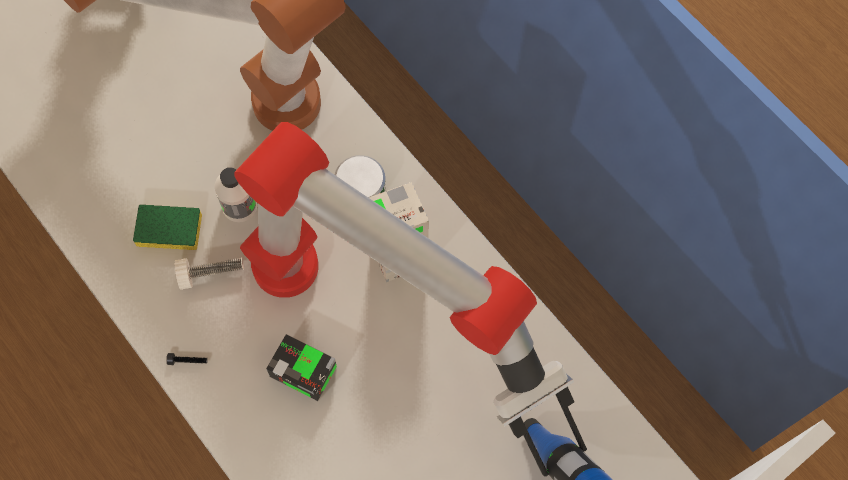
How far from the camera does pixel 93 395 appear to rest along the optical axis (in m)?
2.396

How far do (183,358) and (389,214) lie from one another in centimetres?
51.1

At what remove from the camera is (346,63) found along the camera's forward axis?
8.851 ft

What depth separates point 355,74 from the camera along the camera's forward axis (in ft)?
8.816

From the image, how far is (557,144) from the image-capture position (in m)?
2.229

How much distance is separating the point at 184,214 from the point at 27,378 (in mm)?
781

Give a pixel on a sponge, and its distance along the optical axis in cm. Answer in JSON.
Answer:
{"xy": [167, 227], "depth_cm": 185.2}

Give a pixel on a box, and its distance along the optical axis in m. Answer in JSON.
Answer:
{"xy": [301, 367], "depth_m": 1.745}

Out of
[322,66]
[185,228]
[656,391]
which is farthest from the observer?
[656,391]

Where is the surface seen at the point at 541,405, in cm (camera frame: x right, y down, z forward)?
(18.4, 25.9, 178.0)

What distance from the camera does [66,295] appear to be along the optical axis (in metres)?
2.476

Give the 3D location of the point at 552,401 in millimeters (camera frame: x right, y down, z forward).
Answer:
(201, 253, 1782)

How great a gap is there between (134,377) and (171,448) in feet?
0.576

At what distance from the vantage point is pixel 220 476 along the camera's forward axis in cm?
233.8

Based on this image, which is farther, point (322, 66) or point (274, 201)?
point (322, 66)

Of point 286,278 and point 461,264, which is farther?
point 286,278

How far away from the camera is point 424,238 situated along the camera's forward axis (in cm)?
148.0

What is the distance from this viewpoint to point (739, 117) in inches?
64.37

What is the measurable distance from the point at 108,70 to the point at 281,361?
2.075ft
